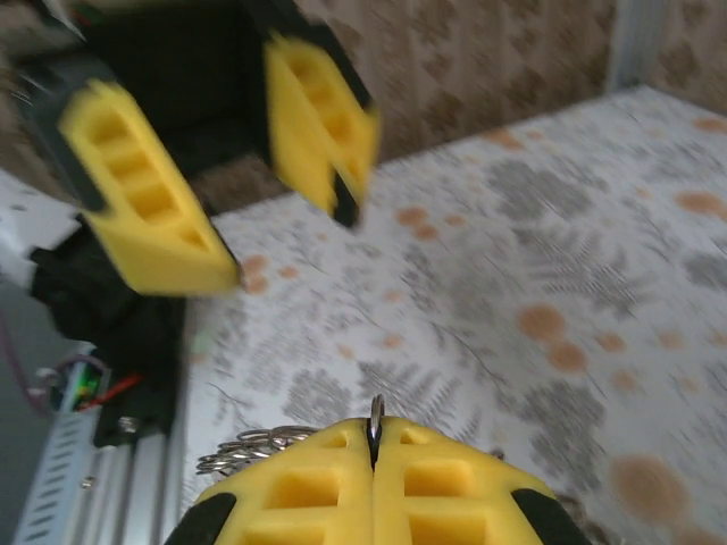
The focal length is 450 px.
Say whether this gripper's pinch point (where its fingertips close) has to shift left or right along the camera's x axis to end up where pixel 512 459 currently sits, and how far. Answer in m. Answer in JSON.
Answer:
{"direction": "right", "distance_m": 0.100}

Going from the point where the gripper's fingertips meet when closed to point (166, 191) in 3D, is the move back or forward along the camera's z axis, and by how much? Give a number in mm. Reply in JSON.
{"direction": "forward", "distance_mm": 30}

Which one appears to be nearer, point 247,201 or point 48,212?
point 48,212

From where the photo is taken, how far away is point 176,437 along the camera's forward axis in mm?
376

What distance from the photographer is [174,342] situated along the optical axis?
1.461 ft

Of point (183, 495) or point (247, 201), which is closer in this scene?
point (183, 495)

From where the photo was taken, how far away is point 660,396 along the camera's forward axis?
0.317 metres

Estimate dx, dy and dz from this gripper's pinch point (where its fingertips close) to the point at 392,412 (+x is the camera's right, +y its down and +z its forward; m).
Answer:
(0.019, 0.076, 0.259)

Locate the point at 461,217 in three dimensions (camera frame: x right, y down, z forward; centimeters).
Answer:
(11.2, -6.5, 52.5)

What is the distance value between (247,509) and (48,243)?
0.367 metres

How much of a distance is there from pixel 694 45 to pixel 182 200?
0.785 metres

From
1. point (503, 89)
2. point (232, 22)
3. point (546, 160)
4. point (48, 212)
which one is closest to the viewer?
point (232, 22)

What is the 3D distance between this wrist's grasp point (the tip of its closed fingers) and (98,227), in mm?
87

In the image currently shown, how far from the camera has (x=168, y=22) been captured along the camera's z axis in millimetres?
141

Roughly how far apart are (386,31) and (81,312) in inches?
20.77

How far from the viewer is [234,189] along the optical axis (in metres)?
0.709

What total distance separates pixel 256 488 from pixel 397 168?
0.609 m

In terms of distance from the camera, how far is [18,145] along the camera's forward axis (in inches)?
23.02

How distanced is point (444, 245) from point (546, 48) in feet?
1.410

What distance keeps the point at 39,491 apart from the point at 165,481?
0.113 meters

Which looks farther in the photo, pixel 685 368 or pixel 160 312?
pixel 160 312

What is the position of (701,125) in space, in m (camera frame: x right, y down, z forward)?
(0.434, -0.190, 0.569)

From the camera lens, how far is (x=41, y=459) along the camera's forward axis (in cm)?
38.7

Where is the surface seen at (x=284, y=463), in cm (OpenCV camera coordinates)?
(-1.4, 3.2, 7.3)

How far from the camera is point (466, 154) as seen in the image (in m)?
0.631

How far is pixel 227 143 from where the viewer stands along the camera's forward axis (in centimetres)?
18.5

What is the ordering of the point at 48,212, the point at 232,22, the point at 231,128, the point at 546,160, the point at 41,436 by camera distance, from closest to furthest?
the point at 232,22, the point at 231,128, the point at 48,212, the point at 41,436, the point at 546,160
